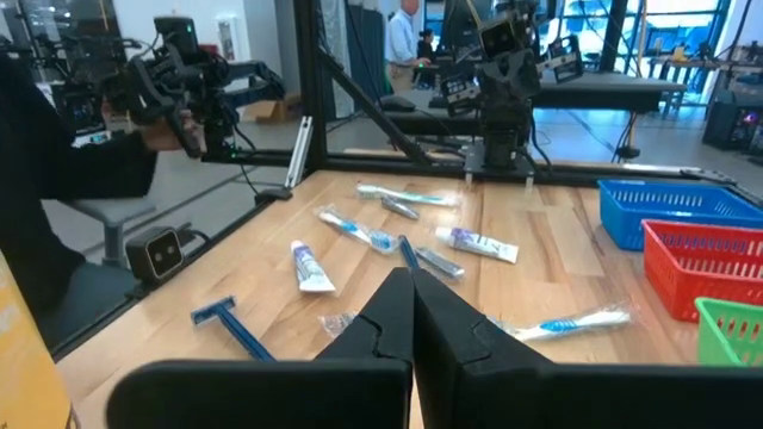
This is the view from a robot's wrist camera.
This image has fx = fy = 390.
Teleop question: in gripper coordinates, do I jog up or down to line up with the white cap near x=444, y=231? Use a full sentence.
For pointing at the white cap near x=444, y=231, the required vertical shift in the tool frame is down.
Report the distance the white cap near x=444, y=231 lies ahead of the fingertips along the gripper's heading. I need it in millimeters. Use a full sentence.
Along where the gripper points, the separation between its tips and the white cap near x=444, y=231 is 391 mm.
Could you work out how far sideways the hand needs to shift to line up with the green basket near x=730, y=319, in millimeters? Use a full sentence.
To line the gripper up with the green basket near x=730, y=319, it needs to move 250 mm right.
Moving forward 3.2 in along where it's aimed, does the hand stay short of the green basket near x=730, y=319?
Yes
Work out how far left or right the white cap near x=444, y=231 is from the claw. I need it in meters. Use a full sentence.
The lateral offset of the white cap near x=444, y=231 from the gripper fingertips is 0.078 m right.
